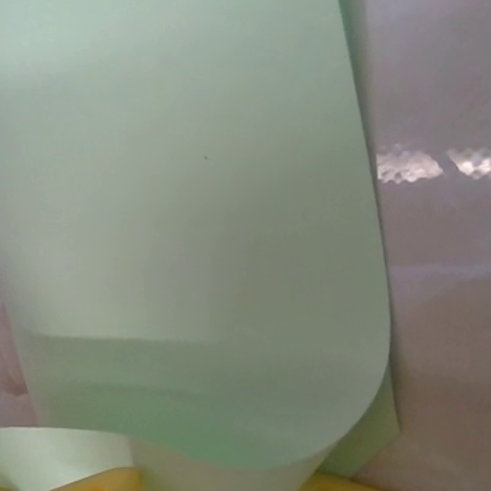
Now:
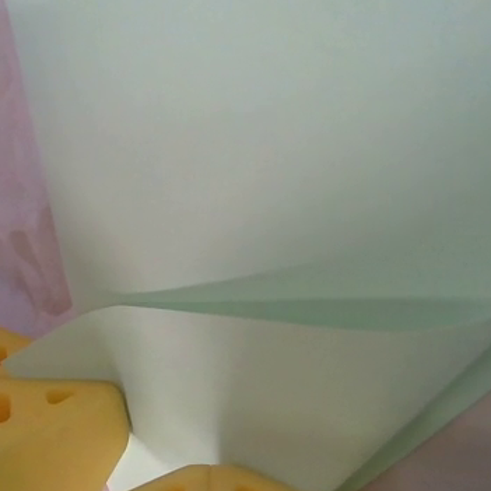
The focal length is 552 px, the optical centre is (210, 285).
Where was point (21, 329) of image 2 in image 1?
out of view
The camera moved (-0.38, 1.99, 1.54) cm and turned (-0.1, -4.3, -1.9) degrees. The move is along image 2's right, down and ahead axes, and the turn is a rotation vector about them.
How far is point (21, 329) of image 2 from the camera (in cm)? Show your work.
Same point in image 1: out of view, so can't triangulate
Depth by eye ≈ 14.3 cm
